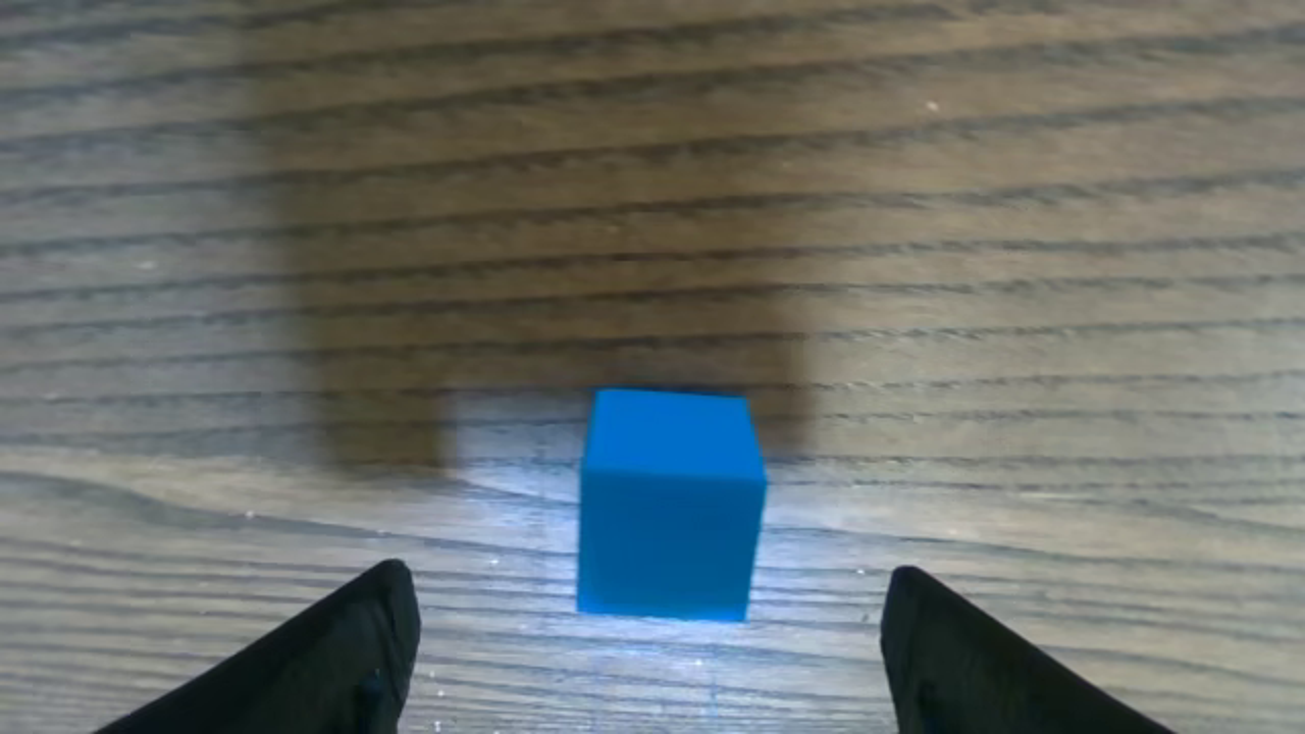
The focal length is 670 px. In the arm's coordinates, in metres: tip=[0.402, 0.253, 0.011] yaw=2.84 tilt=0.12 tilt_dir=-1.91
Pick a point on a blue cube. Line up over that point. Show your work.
Blue cube: pixel (669, 533)
Spot straight below the gripper: (651, 578)
Error right in the image ≈ 0.003 m
Error up in the image ≈ 0.010 m
Image right, in the arm's axes = (cos(yaw), sin(yaw)) = (cos(2.84), sin(2.84)) = (-0.955, 0.297)
Image up, in the arm's axes = (-sin(yaw), cos(yaw)) = (-0.297, -0.955)
Move = error right * image right + error up * image up = 0.003 * (-0.955, 0.297) + 0.010 * (-0.297, -0.955) = (-0.006, -0.009) m
Goal = tip + move = (0.402, 0.253) + (-0.006, -0.009) = (0.396, 0.244) m
Length of the move = sqrt((-0.006)^2 + (-0.009)^2) = 0.011 m
Lined up already (within 0.02 m)? 0.011 < 0.02, so yes
